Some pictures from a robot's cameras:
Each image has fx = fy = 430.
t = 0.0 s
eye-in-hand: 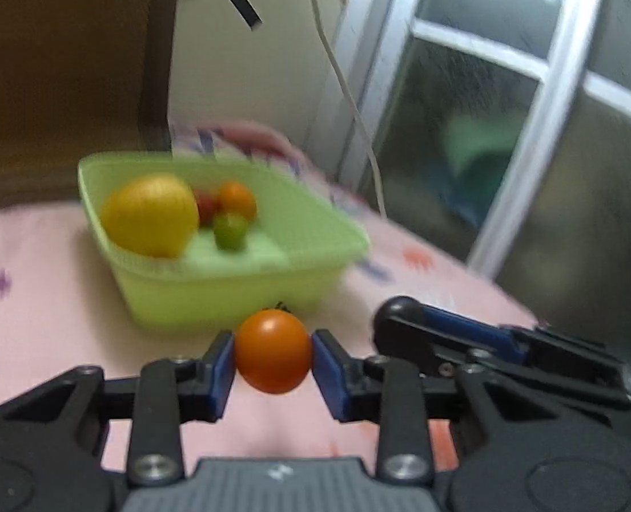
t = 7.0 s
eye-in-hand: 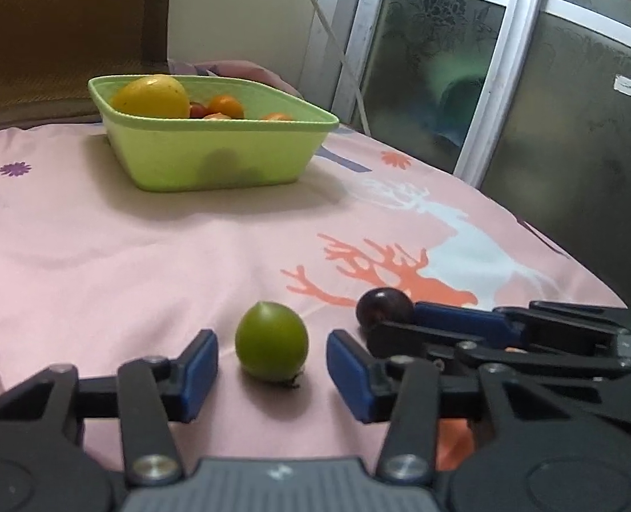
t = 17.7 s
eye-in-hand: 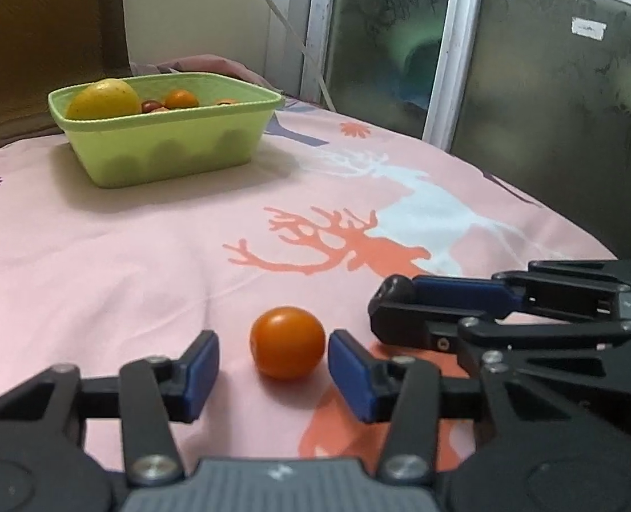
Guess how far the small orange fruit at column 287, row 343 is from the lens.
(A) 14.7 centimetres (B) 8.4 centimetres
(A)
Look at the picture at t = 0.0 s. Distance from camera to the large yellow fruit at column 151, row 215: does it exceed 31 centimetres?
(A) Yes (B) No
(B)
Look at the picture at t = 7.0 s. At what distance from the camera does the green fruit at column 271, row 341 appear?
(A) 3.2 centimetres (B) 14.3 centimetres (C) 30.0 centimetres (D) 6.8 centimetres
(B)
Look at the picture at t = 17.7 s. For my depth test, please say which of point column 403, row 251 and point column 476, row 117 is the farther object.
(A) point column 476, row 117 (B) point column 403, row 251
(A)
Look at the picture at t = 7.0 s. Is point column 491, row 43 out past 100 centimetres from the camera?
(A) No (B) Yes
(A)
